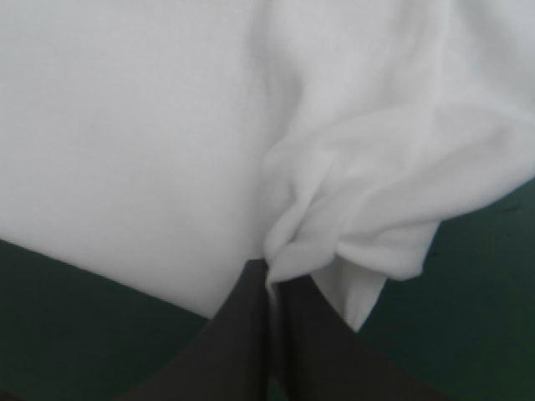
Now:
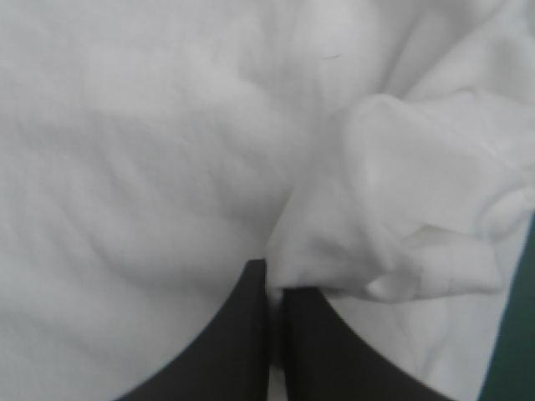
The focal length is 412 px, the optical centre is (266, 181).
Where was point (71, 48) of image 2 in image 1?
out of view
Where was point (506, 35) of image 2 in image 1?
out of view
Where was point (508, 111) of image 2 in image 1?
out of view
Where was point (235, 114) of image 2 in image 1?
out of view
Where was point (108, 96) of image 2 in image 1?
out of view
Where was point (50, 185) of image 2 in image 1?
out of view
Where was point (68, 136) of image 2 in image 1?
out of view
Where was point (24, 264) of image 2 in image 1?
out of view
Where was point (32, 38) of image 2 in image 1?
out of view
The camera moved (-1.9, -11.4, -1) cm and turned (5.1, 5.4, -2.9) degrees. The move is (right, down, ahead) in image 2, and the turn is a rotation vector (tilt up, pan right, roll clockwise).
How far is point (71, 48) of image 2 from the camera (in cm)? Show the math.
In image 1: out of view, so can't triangulate
Estimated depth ≈ 16.4 cm
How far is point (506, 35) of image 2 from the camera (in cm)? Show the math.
In image 1: out of view, so can't triangulate
Estimated depth ≈ 13.3 cm
